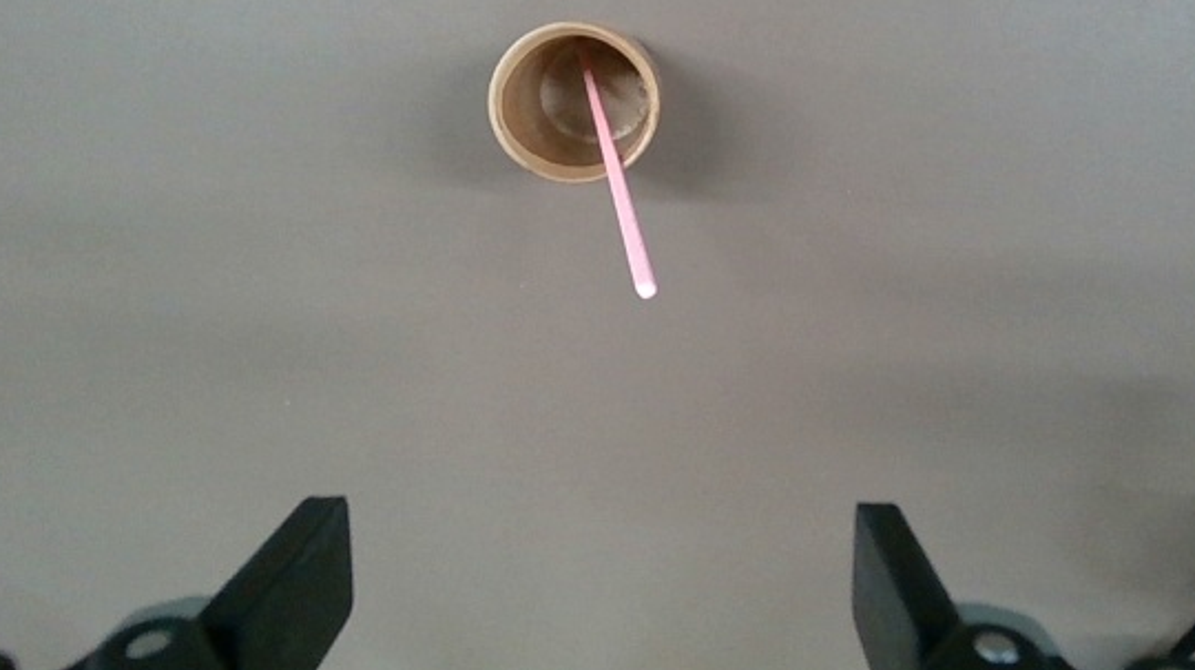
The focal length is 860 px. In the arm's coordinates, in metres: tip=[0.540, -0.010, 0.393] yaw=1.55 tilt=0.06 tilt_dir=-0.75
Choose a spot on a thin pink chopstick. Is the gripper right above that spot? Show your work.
Thin pink chopstick: pixel (640, 264)
Where the gripper would land: (653, 286)
Error right in the picture ≈ -0.005 m
Error up in the picture ≈ 0.007 m
Picture right, in the arm's axes = (cos(yaw), sin(yaw)) = (cos(1.55), sin(1.55)) = (0.021, 1.000)
Picture up, in the arm's axes = (-sin(yaw), cos(yaw)) = (-1.000, 0.021)
Move = error right × picture right + error up × picture up = -0.005 × (0.021, 1.000) + 0.007 × (-1.000, 0.021) = (-0.007, -0.005) m
Goal = tip + move = (0.540, -0.010) + (-0.007, -0.005) = (0.533, -0.015) m
Length of the move = √((-0.007)² + (-0.005)²) = 0.009 m
Lined up (within 0.02 m)? 0.009 < 0.02, so yes
